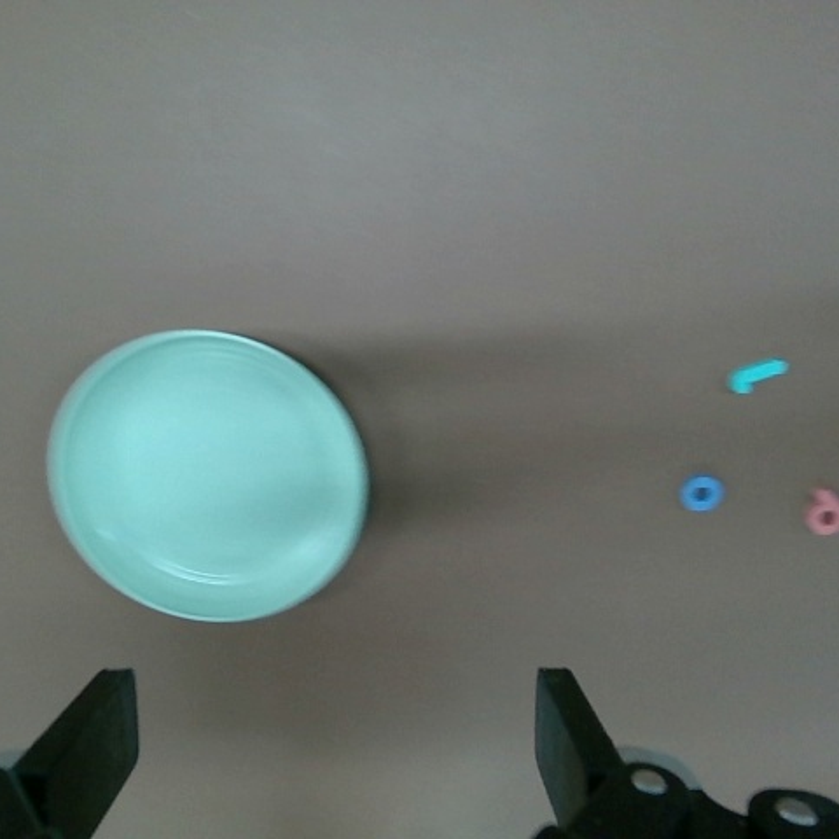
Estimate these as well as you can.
Please work out how wide the green plate is. No need to be exact.
0.20m
